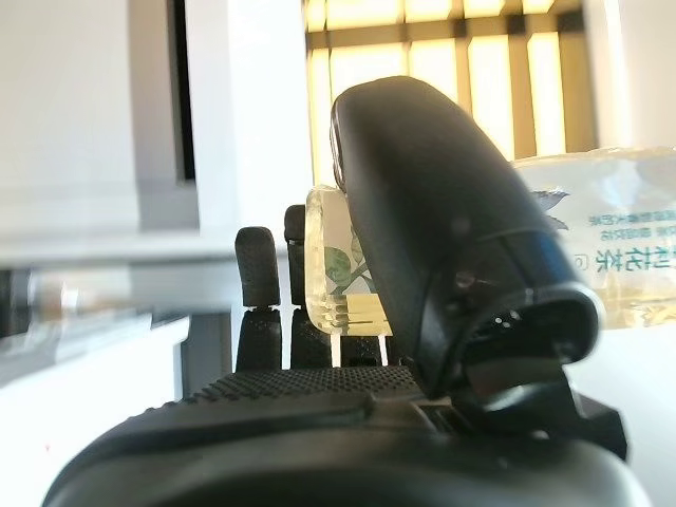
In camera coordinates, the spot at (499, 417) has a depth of 45 millimeters.
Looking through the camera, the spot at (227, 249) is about 307 millimeters away.
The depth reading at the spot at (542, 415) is 45 millimeters.
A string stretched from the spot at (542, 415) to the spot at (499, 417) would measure 6 millimeters.
